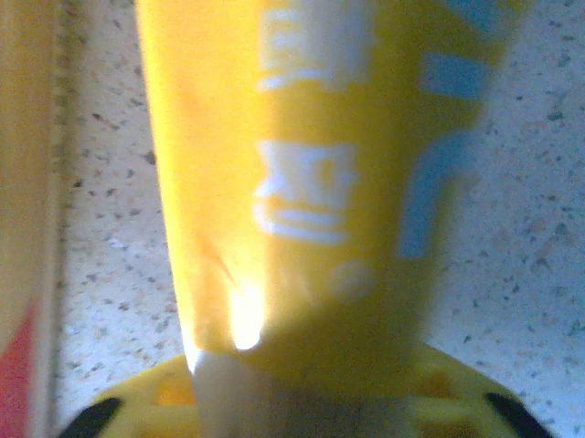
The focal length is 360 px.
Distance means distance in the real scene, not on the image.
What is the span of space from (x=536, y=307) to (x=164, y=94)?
10.9 centimetres

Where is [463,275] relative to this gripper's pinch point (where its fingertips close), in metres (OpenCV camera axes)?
(0.043, -0.021, 0.000)

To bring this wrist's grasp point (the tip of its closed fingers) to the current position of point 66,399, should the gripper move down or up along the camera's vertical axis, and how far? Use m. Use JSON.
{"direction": "down", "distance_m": 0.024}

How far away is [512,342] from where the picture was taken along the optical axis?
0.319 feet

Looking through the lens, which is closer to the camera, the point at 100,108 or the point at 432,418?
the point at 432,418

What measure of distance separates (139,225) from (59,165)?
25 mm

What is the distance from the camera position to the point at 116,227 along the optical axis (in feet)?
0.321

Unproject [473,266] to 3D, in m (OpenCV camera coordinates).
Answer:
(0.047, 0.011, 0.092)

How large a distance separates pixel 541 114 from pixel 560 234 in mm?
30

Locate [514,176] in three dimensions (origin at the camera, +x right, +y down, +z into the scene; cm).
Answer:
(5.3, -1.1, 8.5)

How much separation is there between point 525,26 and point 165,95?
0.268ft

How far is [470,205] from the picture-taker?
0.288ft

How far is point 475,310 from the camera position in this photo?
0.096 m

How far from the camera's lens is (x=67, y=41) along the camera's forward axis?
0.085 meters

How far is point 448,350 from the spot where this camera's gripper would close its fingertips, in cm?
4.2

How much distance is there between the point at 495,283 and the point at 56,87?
12.2cm

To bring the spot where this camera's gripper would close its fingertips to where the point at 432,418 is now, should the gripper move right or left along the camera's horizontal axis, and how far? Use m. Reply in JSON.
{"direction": "right", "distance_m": 0.021}

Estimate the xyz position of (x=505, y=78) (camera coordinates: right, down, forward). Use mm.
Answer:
(47, -32, 79)

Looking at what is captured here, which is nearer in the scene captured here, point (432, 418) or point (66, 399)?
point (432, 418)

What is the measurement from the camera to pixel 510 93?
3.15 inches

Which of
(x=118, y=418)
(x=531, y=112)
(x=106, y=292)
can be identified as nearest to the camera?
(x=118, y=418)

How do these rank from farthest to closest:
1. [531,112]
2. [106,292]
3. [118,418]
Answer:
[106,292] > [531,112] > [118,418]

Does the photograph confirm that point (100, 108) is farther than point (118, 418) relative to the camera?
Yes

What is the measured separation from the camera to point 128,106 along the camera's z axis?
0.290 feet

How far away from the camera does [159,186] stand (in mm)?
94

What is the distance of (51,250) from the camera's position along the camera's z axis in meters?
0.100

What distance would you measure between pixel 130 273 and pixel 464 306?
0.093 meters
